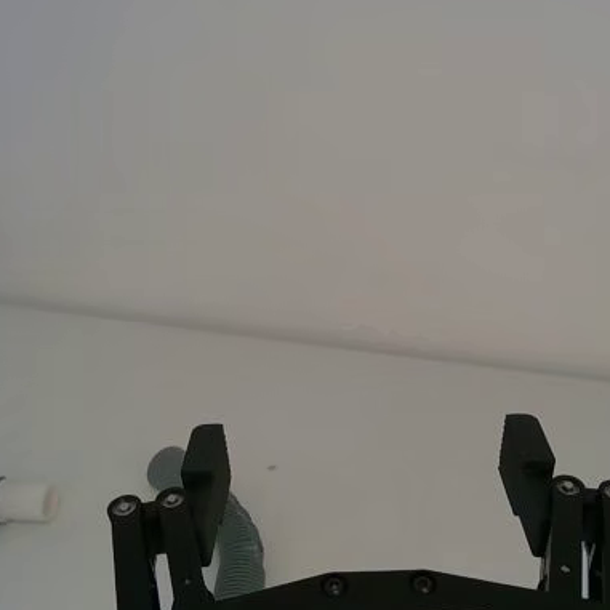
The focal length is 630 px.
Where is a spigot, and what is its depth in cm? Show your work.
Position in the image: (26, 503)
Opposite edges: (24, 481), (24, 522)
Size in the image = 522 - 481 = 41 px
True size: about 2.3 cm
Distance = focal length * true size / size in the image = 630 * 2.3 / 41 = 35.3 cm
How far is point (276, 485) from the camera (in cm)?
38.6
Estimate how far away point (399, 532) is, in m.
0.361
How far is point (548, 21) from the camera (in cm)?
35.4
